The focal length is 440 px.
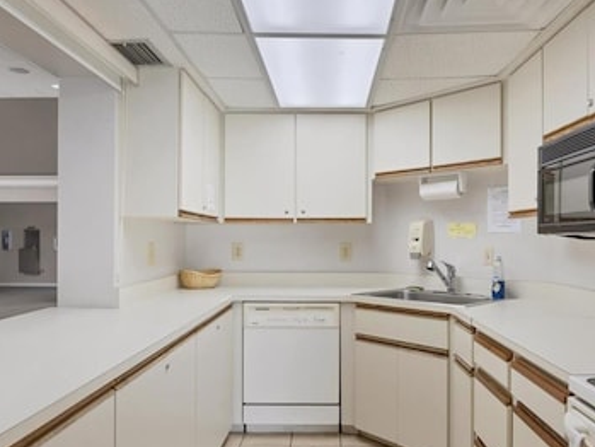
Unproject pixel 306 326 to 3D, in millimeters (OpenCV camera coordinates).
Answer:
(66, 682, 2838)

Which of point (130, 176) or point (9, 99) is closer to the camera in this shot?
point (130, 176)

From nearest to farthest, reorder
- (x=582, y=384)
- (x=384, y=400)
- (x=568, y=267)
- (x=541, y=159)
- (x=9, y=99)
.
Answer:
(x=582, y=384) → (x=541, y=159) → (x=568, y=267) → (x=384, y=400) → (x=9, y=99)

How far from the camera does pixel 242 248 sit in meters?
3.51

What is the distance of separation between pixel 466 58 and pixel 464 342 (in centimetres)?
141

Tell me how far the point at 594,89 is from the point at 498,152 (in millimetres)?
877

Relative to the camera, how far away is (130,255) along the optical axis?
2.52 m

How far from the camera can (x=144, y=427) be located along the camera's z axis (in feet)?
4.79

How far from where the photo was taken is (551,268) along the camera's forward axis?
2.30 m

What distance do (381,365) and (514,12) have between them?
196 cm

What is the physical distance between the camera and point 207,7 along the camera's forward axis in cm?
183

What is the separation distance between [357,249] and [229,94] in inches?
58.1

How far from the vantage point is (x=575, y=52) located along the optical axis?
1.72 meters

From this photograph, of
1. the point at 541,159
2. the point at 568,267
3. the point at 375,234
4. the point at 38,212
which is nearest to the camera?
the point at 541,159

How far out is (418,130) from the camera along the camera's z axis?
2864 mm

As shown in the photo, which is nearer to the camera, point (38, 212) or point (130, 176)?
point (130, 176)

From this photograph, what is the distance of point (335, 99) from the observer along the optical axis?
295cm

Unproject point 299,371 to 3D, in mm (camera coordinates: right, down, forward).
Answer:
(21, 973, 2827)

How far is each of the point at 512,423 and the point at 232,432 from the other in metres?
1.94

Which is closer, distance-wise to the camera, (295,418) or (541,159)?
(541,159)

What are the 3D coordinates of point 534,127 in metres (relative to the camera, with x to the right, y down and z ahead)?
(1.15, -0.46, 2.07)

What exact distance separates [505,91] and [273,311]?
1913 millimetres

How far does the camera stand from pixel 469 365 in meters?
1.99
